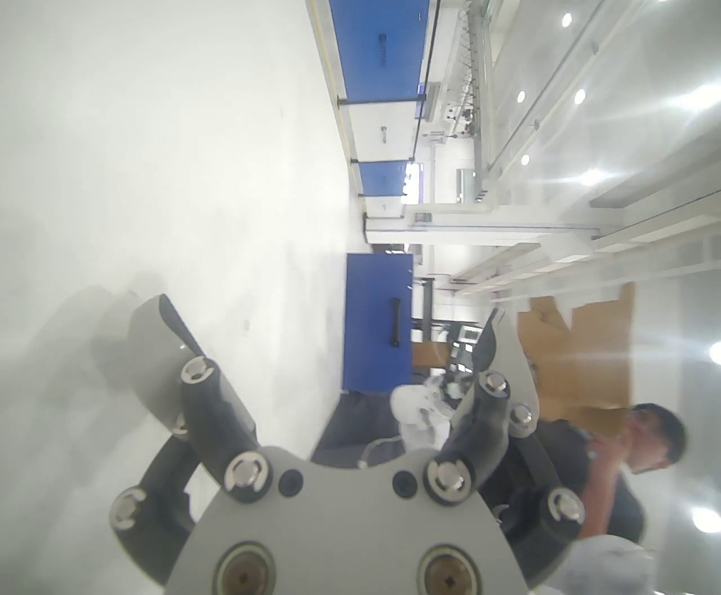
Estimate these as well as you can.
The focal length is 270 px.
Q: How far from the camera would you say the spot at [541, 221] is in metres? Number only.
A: 5.22
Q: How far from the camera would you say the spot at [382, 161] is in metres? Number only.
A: 4.46
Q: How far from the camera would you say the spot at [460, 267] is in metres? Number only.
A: 7.18
